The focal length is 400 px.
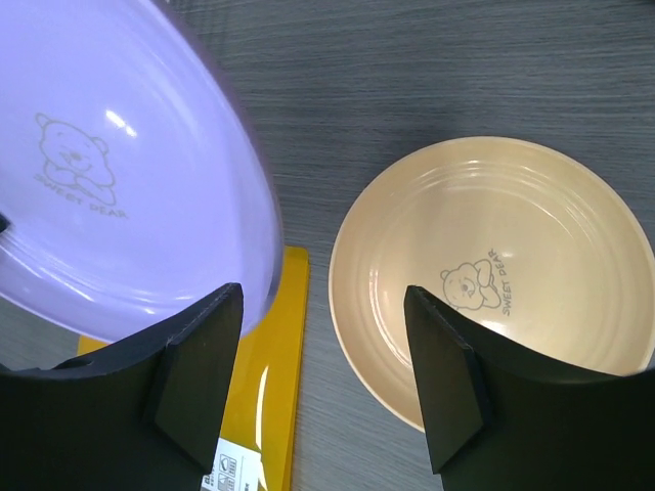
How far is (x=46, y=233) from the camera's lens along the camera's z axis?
20.4 cm

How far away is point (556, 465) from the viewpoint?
5.7cm

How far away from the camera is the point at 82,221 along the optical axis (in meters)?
0.19

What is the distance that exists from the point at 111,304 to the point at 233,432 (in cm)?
21.1

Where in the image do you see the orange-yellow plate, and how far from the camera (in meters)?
[491, 286], 0.258 meters

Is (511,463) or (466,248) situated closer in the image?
(511,463)

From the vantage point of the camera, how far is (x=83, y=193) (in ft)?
0.58

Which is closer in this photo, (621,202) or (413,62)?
(621,202)

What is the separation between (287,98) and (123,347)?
303 millimetres

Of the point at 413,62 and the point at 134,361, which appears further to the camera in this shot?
the point at 413,62

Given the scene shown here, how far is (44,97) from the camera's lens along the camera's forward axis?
0.482ft

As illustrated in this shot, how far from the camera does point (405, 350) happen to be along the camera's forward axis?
288 mm

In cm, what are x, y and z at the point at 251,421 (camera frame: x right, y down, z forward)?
(-7.0, 15.9, 35.8)

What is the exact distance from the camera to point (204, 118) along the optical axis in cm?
12.3

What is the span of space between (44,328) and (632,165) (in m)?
0.66

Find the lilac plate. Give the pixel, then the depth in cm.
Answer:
[113,184], 16.7 cm

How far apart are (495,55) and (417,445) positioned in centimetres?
28.3

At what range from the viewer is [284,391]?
346 millimetres

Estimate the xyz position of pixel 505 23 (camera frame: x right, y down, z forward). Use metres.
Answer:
(0.118, -0.149, 0.266)
